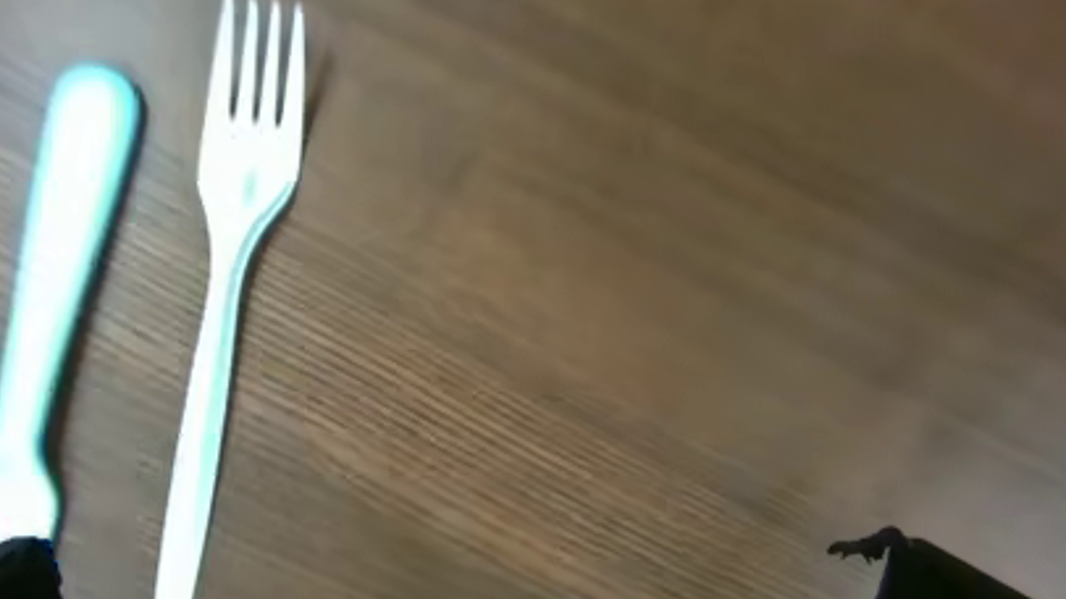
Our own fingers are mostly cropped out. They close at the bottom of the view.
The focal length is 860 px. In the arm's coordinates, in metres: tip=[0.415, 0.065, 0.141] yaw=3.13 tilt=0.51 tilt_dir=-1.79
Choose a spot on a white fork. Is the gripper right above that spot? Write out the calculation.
White fork: pixel (253, 119)
Where the gripper would land: (410, 416)
Offset right in the image ≈ -0.045 m
Offset up in the image ≈ 0.082 m
Image right, in the arm's axes = (cos(yaw), sin(yaw)) = (cos(3.13), sin(3.13)) = (-1.000, 0.012)
Image up, in the arm's axes = (-sin(yaw), cos(yaw)) = (-0.012, -1.000)
Move = offset right × image right + offset up × image up = -0.045 × (-1.000, 0.012) + 0.082 × (-0.012, -1.000) = (0.044, -0.083) m
Goal = tip + move = (0.415, 0.065) + (0.044, -0.083) = (0.459, -0.018) m
Length of the move = √(0.044² + (-0.083)²) = 0.094 m
Lined up (within 0.02 m)? 0.094 ≥ 0.02, so no
